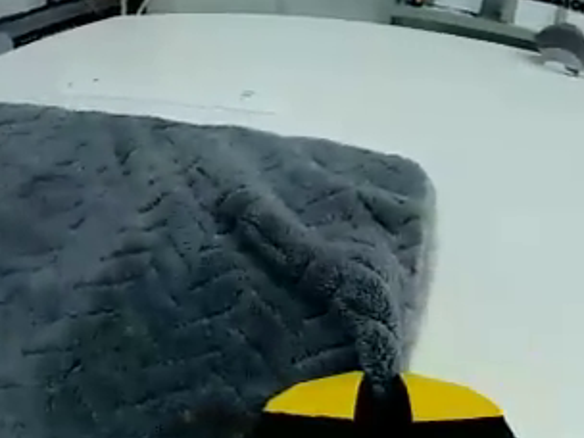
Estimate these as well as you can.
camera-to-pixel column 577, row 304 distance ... 146 millimetres
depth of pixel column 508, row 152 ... 274 millimetres
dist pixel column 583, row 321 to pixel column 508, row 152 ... 173 millimetres
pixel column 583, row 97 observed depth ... 439 millimetres
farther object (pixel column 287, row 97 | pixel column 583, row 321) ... pixel column 287, row 97
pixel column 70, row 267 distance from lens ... 157 millimetres
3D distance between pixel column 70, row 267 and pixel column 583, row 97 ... 604 millimetres
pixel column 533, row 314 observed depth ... 146 millimetres
